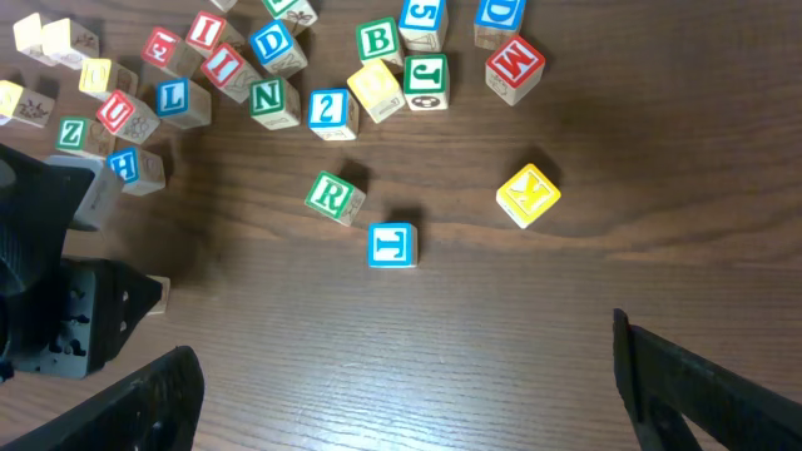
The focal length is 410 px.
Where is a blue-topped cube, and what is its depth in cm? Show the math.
Location: (394, 236)
Edges: (367, 245), (416, 245)
Size in the image = 416 - 367 = 49 px
Real size: about 3.4 cm
Distance = focal length * real size / size in the image = 410 * 3.4 / 49 = 28.4 cm
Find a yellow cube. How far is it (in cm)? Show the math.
Location: (374, 85)
Edges: (363, 68), (393, 113)
Size in the image = sqrt((393 - 363)^2 + (113 - 68)^2) = 54 px
Real size: about 4.0 cm
Distance = focal length * real size / size in the image = 410 * 4.0 / 54 = 30.4 cm
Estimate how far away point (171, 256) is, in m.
0.353
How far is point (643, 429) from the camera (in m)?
0.086
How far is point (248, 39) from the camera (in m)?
0.364
